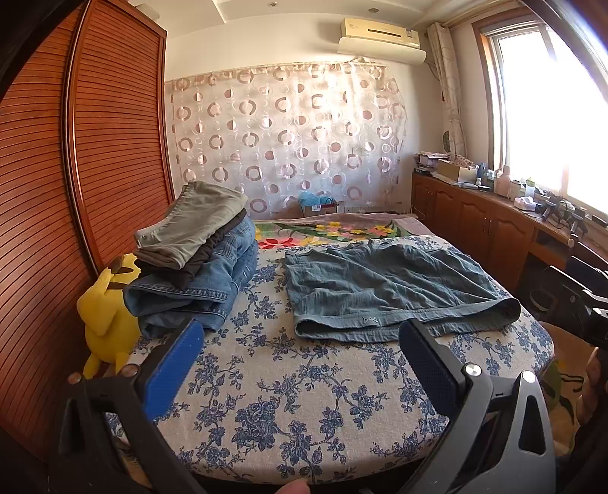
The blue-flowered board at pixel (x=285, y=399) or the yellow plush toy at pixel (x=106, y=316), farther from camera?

It would be the yellow plush toy.

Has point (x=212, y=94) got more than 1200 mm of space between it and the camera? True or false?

true

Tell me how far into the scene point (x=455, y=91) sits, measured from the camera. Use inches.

I'd estimate 55.9 in.

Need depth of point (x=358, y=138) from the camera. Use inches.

Around 76.9 in.

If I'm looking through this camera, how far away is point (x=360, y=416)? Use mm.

Its depth is about 196 mm.

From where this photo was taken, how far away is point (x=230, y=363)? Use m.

Estimated at 0.271 m.

